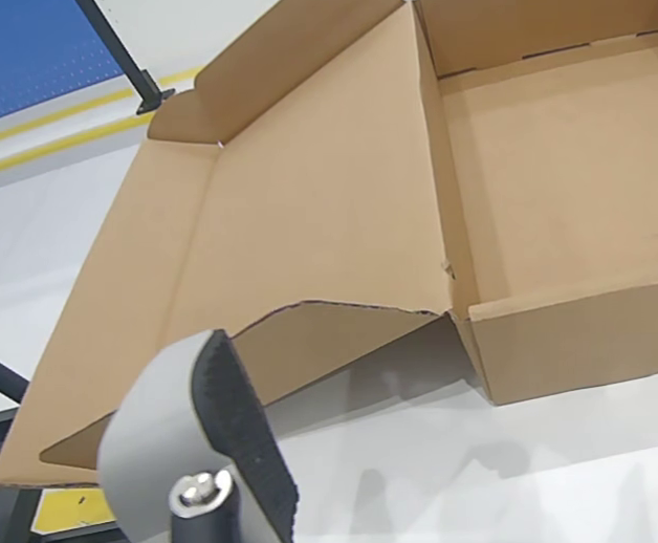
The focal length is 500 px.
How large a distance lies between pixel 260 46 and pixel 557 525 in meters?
0.401

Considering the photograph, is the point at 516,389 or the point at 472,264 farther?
the point at 472,264

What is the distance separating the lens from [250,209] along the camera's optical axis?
0.357 meters

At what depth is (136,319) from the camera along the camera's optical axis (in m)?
0.335

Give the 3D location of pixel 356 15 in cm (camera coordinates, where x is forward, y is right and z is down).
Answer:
(39.8, 2.1, -18.6)

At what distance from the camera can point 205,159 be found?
0.477m

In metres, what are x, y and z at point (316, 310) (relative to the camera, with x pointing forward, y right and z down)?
(0.174, -0.004, 0.013)

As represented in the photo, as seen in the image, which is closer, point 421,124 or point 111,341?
point 421,124

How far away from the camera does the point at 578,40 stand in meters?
0.396

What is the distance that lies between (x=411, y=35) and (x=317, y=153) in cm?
10.1

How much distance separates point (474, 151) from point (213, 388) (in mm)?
295

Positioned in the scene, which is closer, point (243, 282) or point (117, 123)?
point (243, 282)

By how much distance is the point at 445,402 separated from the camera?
22.5 cm

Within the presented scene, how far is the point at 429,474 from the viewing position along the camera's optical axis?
0.205 metres

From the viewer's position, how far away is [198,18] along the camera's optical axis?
1.996 meters

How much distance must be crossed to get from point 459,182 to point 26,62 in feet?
6.931

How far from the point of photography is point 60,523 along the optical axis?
0.254m

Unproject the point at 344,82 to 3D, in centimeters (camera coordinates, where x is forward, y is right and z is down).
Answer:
(37.7, 1.2, -13.1)

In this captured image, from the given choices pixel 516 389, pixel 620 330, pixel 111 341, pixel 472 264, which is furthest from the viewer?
pixel 111 341

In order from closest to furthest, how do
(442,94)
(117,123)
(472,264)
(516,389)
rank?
1. (516,389)
2. (472,264)
3. (442,94)
4. (117,123)

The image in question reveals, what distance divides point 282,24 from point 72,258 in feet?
4.881

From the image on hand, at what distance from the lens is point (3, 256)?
1.867 m

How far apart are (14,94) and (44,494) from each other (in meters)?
2.191
